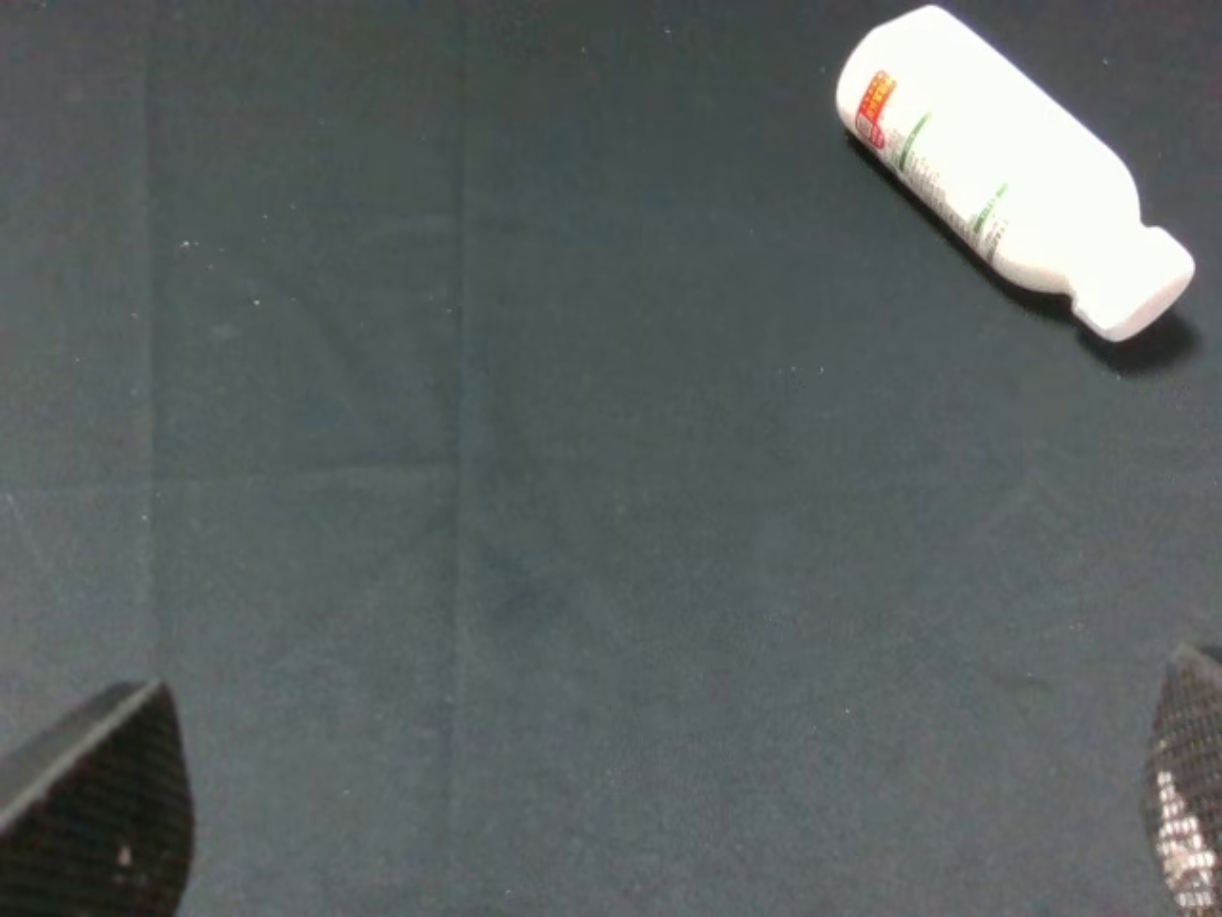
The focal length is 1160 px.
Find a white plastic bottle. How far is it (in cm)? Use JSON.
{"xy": [1003, 163], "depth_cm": 43.1}
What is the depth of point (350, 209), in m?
0.465
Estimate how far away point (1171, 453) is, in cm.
42.0
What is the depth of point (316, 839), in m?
0.340
